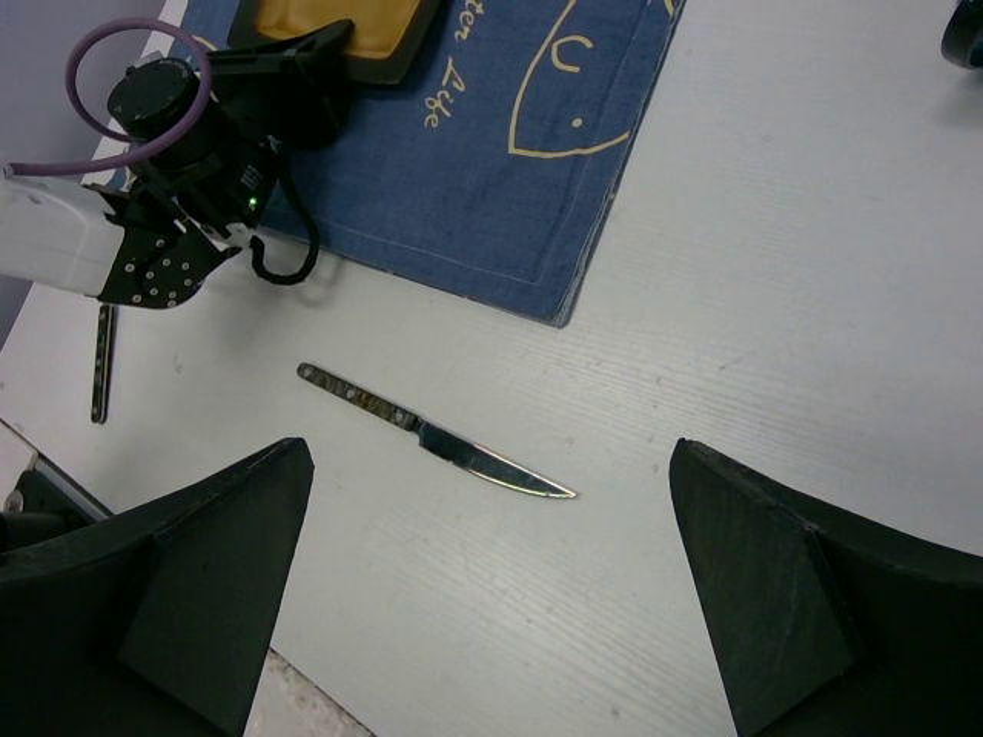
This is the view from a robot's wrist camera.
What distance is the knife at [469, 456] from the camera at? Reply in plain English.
Looks like 38.3 cm.

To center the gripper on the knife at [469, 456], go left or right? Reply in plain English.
It's left for the knife at [469, 456].

